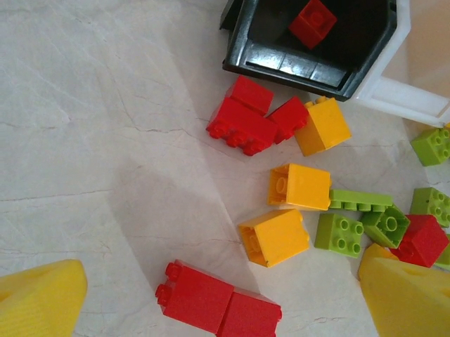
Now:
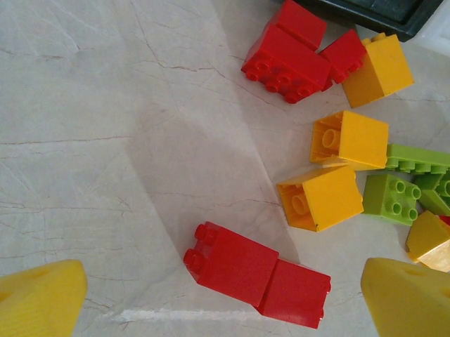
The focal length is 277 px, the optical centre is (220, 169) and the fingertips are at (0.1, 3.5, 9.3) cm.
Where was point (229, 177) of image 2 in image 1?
[195, 220]
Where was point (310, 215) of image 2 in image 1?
[262, 253]
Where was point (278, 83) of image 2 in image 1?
[235, 142]
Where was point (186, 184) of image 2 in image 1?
[159, 228]
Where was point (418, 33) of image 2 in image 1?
[352, 95]
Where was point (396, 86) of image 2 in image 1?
[336, 140]
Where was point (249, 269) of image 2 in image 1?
[208, 300]
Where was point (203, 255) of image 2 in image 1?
[169, 289]
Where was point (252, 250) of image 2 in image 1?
[210, 284]
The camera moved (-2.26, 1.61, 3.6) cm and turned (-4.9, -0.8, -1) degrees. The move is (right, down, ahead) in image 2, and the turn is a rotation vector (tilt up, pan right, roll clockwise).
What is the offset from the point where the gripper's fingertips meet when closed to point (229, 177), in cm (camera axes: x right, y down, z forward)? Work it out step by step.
Same point in image 1: (195, 220)
Lens distortion: small
Corrected for the turn = (195, 220) rotated by (4.9, 0.8, 1) degrees = (199, 195)
Parallax in x = 199 − 229 = -30 px
Pixels from centre = 199 − 220 = -21 px
Depth = (focal length × move right − pixels from centre × move ahead) / parallax = (277 × (-2.26) − (-21) × 3.6) / (-30) = (-626.02 − (-75.6)) / (-30) = -550.42 / (-30) = 18.3 cm
Right of the camera = (x − centre x) × depth / focal length = (229 − 220) × 18.3 / 277 = 0.6 cm
Down from the camera = (y − centre y) × depth / focal length = (177 − 169) × 18.3 / 277 = 0.5 cm
From the fingertips = (right, down, depth) − fingertips = (0.6, 0.5, 18.3) − (0.1, 3.5, 9.3) = (0.5, -3.0, 9.0) cm
Between the fingers? no
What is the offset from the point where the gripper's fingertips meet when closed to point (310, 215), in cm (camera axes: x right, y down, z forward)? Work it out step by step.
Same point in image 1: (262, 253)
Lens distortion: small
Corrected for the turn = (262, 253) rotated by (4.9, 0.8, 1) degrees = (264, 229)
Parallax in x = 264 − 310 = -46 px
Pixels from centre = 264 − 220 = 44 px
Depth = (focal length × move right − pixels from centre × move ahead) / parallax = (277 × (-2.26) − 44 × 3.6) / (-46) = (-626.02 − 158.4) / (-46) = -784.42 / (-46) = 17.1 cm
Right of the camera = (x − centre x) × depth / focal length = (310 − 220) × 17.1 / 277 = 5.6 cm
Down from the camera = (y − centre y) × depth / focal length = (215 − 169) × 17.1 / 277 = 2.8 cm
From the fingertips = (right, down, depth) − fingertips = (5.6, 2.8, 17.1) − (0.1, 3.5, 9.3) = (5.5, -0.7, 7.8) cm
Between the fingers? no
